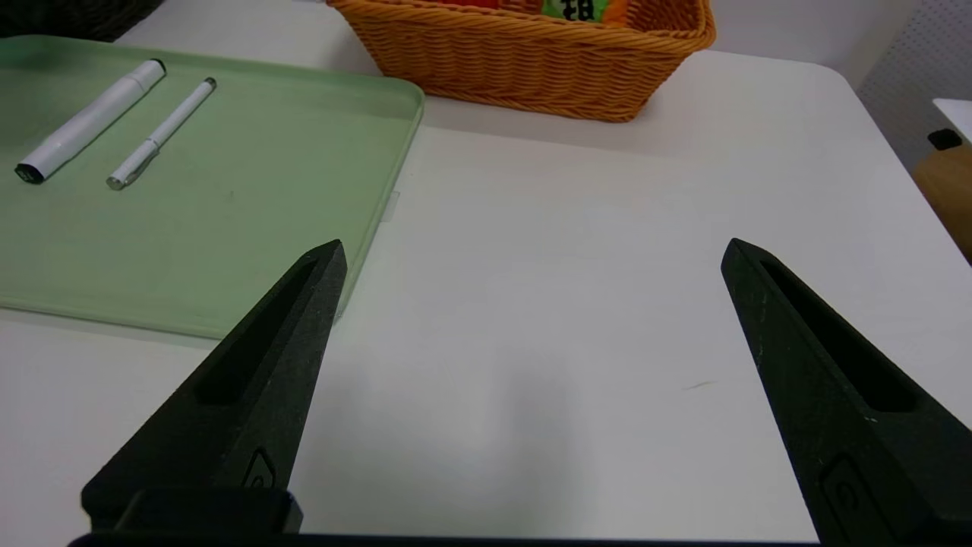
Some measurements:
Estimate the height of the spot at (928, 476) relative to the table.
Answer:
0.164 m.
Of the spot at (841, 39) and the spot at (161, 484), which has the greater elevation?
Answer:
The spot at (161, 484).
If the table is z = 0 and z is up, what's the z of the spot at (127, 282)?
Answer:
0.000 m.
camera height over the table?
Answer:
0.227 m.
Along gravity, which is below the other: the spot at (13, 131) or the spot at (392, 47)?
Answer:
The spot at (13, 131).
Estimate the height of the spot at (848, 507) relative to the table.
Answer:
0.149 m.
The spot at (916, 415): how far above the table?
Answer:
0.162 m.
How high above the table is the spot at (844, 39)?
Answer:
0.028 m.
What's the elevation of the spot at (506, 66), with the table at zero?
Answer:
0.044 m.
